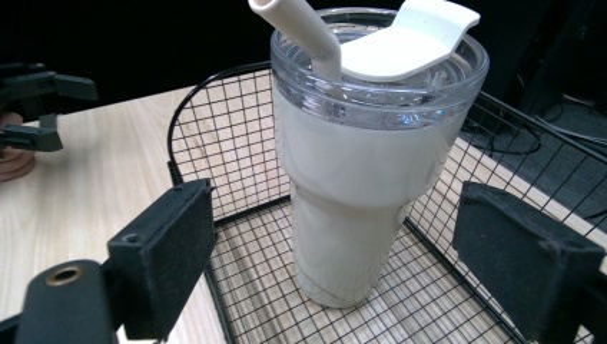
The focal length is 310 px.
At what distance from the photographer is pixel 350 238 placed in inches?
7.24

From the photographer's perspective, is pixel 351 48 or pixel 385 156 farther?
pixel 351 48

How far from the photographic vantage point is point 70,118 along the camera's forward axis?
46.5cm

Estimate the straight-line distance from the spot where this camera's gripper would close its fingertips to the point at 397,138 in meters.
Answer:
0.037

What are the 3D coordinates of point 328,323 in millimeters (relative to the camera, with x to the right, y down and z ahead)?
(21, 124, 255)

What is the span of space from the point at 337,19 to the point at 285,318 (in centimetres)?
22.7

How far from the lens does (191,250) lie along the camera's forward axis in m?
0.083

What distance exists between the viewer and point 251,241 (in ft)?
1.025

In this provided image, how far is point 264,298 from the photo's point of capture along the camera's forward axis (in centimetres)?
27.0

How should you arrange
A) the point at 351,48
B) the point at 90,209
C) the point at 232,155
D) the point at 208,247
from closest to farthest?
the point at 208,247, the point at 351,48, the point at 90,209, the point at 232,155

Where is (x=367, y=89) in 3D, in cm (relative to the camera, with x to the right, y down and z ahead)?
(2.3, -3.0, 11.3)

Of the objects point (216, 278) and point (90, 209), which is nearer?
point (216, 278)

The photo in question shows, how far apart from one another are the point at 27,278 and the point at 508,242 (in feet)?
1.213

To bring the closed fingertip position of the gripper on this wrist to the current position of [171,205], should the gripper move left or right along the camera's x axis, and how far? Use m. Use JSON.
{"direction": "left", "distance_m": 0.042}

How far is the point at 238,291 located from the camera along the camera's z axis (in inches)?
10.79

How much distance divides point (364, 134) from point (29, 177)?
433 millimetres

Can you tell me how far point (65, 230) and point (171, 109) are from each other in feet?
0.778

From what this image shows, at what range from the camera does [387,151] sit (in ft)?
0.422

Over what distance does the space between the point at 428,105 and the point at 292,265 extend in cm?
21.8

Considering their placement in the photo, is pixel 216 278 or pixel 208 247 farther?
pixel 216 278

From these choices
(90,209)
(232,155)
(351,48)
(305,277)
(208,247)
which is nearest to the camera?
(208,247)

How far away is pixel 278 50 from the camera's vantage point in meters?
0.135

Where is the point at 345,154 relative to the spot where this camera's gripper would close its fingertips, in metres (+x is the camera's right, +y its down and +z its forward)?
(0.009, -0.014, 0.021)

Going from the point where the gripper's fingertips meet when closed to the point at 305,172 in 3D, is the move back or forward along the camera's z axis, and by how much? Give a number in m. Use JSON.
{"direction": "forward", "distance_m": 0.040}

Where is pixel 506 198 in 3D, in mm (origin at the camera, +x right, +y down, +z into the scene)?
(54, 7, 83)

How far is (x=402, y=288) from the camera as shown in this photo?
27.8 cm

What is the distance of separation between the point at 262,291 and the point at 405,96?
8.70 inches
